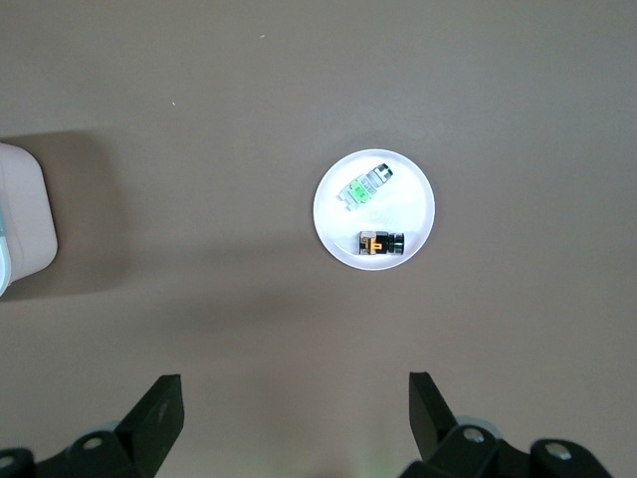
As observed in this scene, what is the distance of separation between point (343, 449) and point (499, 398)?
28.1cm

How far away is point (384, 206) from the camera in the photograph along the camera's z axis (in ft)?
1.97

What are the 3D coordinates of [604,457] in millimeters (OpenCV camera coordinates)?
(494, 377, 665)

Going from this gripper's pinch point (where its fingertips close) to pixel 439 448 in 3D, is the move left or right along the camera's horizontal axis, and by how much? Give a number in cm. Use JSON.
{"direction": "right", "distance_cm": 4.3}

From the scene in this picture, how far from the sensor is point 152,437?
4.84 inches

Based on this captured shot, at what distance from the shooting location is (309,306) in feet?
2.06

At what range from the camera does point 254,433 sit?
66.7 centimetres

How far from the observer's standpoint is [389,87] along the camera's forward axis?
1.879ft

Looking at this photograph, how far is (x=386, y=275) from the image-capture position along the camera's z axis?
0.62 metres

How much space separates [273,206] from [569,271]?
0.48 meters

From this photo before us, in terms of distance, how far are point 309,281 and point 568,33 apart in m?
0.53

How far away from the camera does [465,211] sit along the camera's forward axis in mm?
601

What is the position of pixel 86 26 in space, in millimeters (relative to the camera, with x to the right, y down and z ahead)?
(-347, -317, 565)

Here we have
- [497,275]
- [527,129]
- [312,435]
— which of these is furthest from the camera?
[312,435]

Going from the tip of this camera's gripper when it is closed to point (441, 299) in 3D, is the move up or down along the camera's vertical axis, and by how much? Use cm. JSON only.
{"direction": "down", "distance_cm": 3.5}

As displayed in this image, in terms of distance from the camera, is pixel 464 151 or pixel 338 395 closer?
pixel 464 151

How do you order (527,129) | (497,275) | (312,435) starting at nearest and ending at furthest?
1. (527,129)
2. (497,275)
3. (312,435)

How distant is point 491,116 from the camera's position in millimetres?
577

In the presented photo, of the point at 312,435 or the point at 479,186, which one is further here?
the point at 312,435

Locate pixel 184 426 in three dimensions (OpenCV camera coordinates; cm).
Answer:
(-23.7, 32.5, 66.7)

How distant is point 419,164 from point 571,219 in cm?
25.7

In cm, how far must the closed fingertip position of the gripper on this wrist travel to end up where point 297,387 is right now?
52.5

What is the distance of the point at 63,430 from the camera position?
67.1 cm

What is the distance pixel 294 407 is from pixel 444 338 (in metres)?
0.28

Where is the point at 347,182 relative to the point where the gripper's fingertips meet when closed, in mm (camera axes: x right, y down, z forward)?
(53, -149, 429)

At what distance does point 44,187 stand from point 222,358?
0.39 m

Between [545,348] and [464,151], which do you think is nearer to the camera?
[464,151]
